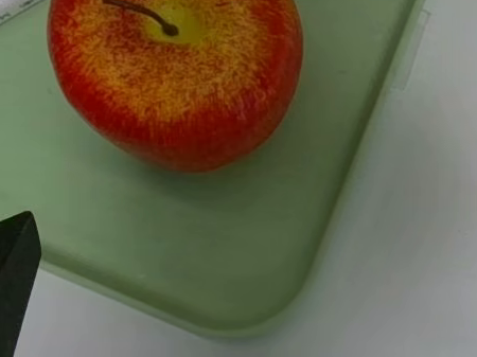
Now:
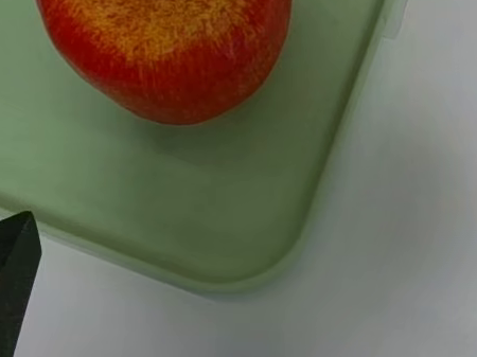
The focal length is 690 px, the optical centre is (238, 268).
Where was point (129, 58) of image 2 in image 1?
[141, 119]
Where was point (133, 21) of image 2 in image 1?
[145, 82]
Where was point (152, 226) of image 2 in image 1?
[157, 268]
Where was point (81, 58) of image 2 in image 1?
[93, 115]
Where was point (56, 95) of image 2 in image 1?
[65, 134]
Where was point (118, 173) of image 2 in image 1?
[125, 214]
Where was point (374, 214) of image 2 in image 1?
[379, 264]
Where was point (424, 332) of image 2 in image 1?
out of view
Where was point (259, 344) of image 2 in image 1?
out of view
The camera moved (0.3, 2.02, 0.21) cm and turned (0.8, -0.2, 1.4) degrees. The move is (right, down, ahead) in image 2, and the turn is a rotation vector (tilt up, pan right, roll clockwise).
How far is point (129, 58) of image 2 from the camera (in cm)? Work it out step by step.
Match in image 1: (141, 119)
Lens distortion: small
Corrected for the turn = (141, 119) rotated by (-0.8, 0.2, -1.4) degrees = (140, 131)
Parallax in y = 131 - 58 = 73 px
Pixels from centre = 131 - 268 = -137 px
Depth = (focal length * move down - pixels from centre * move ahead) / parallax = (690 * 2.02 - (-137) * 0.21) / 73 = (1393.8 - (-28.77)) / 73 = 1422.57 / 73 = 19.5 cm
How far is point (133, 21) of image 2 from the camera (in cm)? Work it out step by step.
Match in image 1: (145, 82)
Lens distortion: small
Corrected for the turn = (145, 82) rotated by (-0.8, 0.2, -1.4) degrees = (143, 95)
Parallax in y = 95 - 21 = 74 px
Pixels from centre = 95 - 268 = -173 px
Depth = (focal length * move down - pixels from centre * move ahead) / parallax = (690 * 2.02 - (-173) * 0.21) / 74 = (1393.8 - (-36.33)) / 74 = 1430.13 / 74 = 19.3 cm
